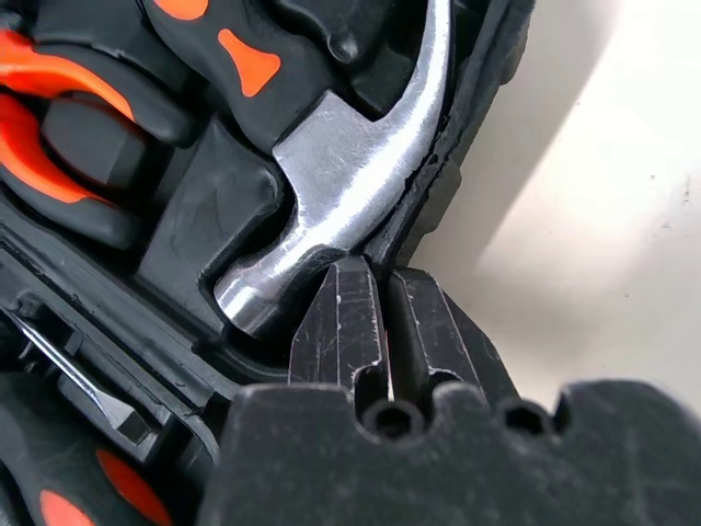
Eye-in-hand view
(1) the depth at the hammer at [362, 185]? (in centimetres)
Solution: That's 10.3 cm.
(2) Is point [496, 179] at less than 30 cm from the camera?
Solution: yes
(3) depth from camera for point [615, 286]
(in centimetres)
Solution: It's 12.1 cm away.
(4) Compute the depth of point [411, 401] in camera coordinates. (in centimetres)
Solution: Around 6.7 cm.
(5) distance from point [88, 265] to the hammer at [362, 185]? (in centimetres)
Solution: Estimated: 8.4 cm.
